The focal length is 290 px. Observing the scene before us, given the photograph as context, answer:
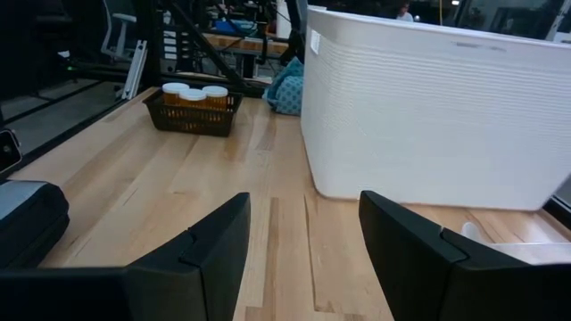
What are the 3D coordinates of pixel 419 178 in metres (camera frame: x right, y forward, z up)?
(0.176, 0.373, -0.023)

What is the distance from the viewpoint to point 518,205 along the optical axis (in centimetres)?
40.3

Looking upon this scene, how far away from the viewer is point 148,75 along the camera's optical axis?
70.5 cm

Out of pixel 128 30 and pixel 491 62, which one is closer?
pixel 491 62

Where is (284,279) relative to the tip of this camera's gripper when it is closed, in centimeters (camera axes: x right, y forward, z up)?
(-1.0, 16.4, -9.4)

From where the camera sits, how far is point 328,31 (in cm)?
29.8

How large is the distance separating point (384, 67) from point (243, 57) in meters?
1.551

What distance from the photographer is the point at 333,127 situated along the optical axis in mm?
328

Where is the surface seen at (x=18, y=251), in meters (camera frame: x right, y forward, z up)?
(-0.199, 0.216, -0.069)

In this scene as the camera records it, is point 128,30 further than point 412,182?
Yes

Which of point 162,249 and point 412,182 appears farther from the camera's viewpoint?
point 412,182

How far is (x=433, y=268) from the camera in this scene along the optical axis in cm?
6.4

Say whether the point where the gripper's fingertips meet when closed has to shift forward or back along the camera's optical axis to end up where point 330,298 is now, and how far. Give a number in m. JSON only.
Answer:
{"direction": "forward", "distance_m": 0.153}

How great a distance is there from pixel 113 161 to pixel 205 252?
40.8cm

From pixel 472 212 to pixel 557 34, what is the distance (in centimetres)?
576.1

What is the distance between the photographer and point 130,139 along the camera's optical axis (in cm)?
46.8

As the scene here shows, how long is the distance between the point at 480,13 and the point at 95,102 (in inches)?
219.77

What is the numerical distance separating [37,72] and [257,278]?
348.0cm

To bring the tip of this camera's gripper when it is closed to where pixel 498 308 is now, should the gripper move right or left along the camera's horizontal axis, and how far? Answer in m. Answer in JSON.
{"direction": "right", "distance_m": 0.025}

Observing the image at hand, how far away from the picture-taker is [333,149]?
0.345m

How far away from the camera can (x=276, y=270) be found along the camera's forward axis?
0.282 m

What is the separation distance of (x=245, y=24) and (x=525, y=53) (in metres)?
1.811

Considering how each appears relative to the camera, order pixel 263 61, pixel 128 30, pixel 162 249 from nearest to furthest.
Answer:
pixel 162 249 < pixel 263 61 < pixel 128 30

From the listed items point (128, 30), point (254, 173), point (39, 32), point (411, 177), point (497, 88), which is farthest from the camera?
point (128, 30)

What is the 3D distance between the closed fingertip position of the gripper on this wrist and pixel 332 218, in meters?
0.260

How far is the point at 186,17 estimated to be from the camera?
0.659m

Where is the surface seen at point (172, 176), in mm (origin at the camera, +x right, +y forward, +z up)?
(-150, 393, -21)
